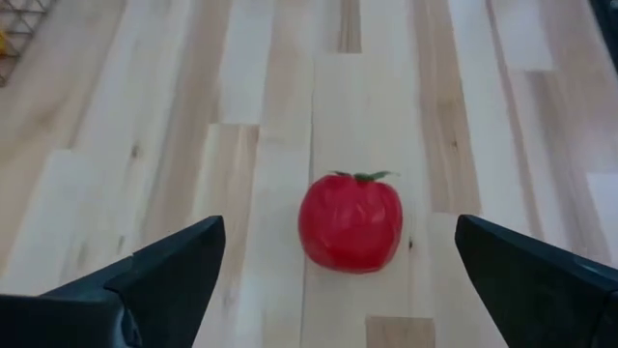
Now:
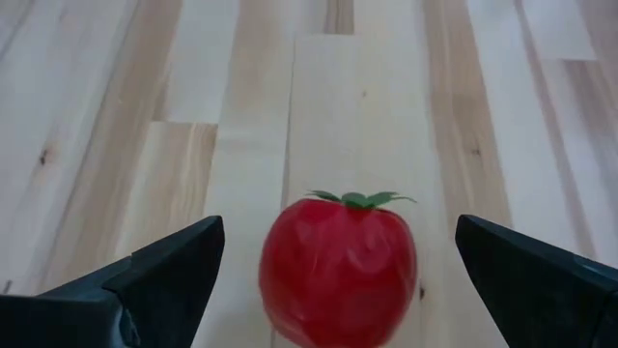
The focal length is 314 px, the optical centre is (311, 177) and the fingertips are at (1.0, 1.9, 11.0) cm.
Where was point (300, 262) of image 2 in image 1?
[326, 214]
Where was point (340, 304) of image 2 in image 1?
[352, 239]
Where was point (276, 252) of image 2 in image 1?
[310, 207]
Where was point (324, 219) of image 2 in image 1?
[341, 188]
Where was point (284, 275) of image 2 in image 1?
[316, 222]
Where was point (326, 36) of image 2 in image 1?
[339, 54]
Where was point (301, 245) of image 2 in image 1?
[326, 203]
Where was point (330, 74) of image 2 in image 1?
[342, 86]
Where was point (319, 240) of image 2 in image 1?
[338, 200]
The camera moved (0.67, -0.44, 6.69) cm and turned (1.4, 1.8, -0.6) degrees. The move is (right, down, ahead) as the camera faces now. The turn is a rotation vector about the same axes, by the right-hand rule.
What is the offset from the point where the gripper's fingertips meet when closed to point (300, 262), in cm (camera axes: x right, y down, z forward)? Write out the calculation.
In image 1: (326, 214)
Lens distortion: small
Corrected for the turn = (326, 214) rotated by (-1.4, -1.8, 0.6) degrees = (316, 222)
Shift in y = 222 - 262 = -40 px
Pixels from centre = 222 - 177 = 45 px
Depth = (focal length * move down - pixels from centre * move ahead) / shift = (314 * (-0.44) - 45 * 6.69) / (-40) = (-138.16 - 301.05) / (-40) = -439.21 / (-40) = 11.0 cm
Right of the camera = (x - centre x) * depth / focal length = (300 - 311) * 11.0 / 314 = -0.4 cm
Down from the camera = (y - centre y) * depth / focal length = (262 - 177) * 11.0 / 314 = 3.0 cm
Offset = (right, down, depth) - fingertips = (-0.4, 3.0, 11.0) - (1.0, 1.9, 11.0) = (-1.4, 1.1, 0.0) cm
Would the fingertips close on that exact spot? maybe
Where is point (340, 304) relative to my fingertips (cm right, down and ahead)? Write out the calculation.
In image 1: (352, 239)
Lens distortion: small
Corrected for the turn = (352, 239) rotated by (-1.4, -1.8, 0.6) degrees = (341, 247)
Shift in y = 247 - 304 = -57 px
Pixels from centre = 247 - 177 = 70 px
Depth = (focal length * move down - pixels from centre * move ahead) / shift = (314 * (-0.44) - 70 * 6.69) / (-57) = (-138.16 - 468.3) / (-57) = -606.46 / (-57) = 10.6 cm
Right of the camera = (x - centre x) * depth / focal length = (340 - 311) * 10.6 / 314 = 1.0 cm
Down from the camera = (y - centre y) * depth / focal length = (304 - 177) * 10.6 / 314 = 4.3 cm
Offset = (right, down, depth) - fingertips = (1.0, 4.3, 10.6) - (1.0, 1.9, 11.0) = (0.0, 2.4, -0.4) cm
Would the fingertips close on that exact spot? no
